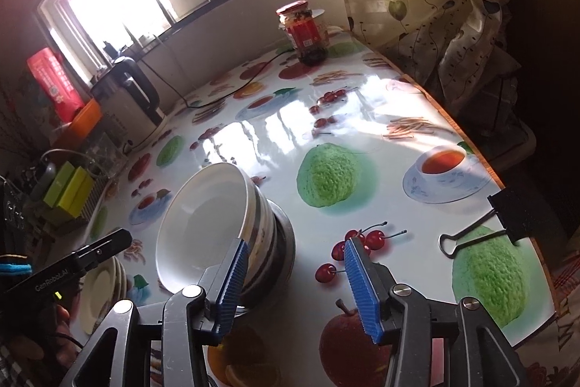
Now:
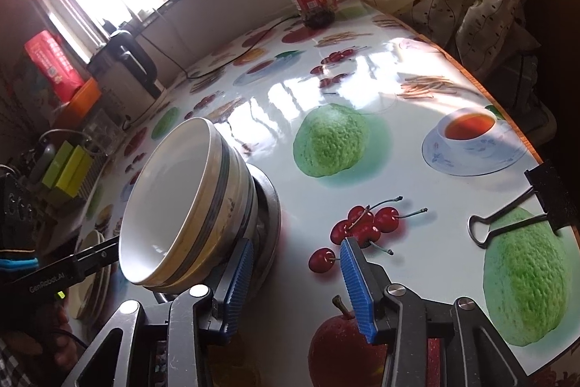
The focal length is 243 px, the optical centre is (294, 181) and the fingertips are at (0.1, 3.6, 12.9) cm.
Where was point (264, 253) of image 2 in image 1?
[284, 269]
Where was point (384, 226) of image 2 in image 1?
[373, 245]
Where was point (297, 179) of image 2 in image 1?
[302, 209]
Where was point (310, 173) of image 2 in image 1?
[312, 204]
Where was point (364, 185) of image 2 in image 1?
[356, 213]
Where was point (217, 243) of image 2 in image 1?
[252, 263]
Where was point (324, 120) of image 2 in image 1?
[322, 158]
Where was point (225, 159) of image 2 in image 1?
[257, 198]
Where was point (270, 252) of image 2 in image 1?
[288, 268]
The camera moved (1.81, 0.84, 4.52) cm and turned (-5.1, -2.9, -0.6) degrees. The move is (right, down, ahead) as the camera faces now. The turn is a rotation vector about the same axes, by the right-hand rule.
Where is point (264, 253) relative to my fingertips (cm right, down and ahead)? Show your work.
In image 1: (284, 269)
Lens distortion: small
Corrected for the turn = (284, 269) rotated by (5.1, 2.9, 0.6) degrees = (296, 245)
Shift in x = 296 - 264 = 32 px
Pixels from centre = 296 - 294 = 2 px
Depth = (focal length · move right - pixels from centre · move ahead) / shift = (243 · 1.81 - 2 · 4.52) / 32 = (439.83 - 9.04) / 32 = 430.79 / 32 = 13.5 cm
Right of the camera ≈ -1.7 cm
Down from the camera ≈ 4.2 cm
Offset = (right, down, depth) - fingertips = (-1.7, 4.2, 13.5) - (0.1, 3.6, 12.9) = (-1.8, 0.6, 0.6) cm
If I closed now, would that point be between the fingertips? yes
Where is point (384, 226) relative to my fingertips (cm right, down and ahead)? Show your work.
In image 1: (373, 245)
Lens distortion: small
Corrected for the turn = (373, 245) rotated by (5.1, 2.9, 0.6) degrees = (385, 224)
Shift in y = 224 - 226 = -2 px, too small to triangulate
Depth ≈ 15.2 cm
Right of the camera ≈ 6.0 cm
Down from the camera ≈ 3.0 cm
Offset = (right, down, depth) - fingertips = (6.0, 3.0, 15.2) - (0.1, 3.6, 12.9) = (5.9, -0.6, 2.3) cm
If I closed now, would that point be between the fingertips? no
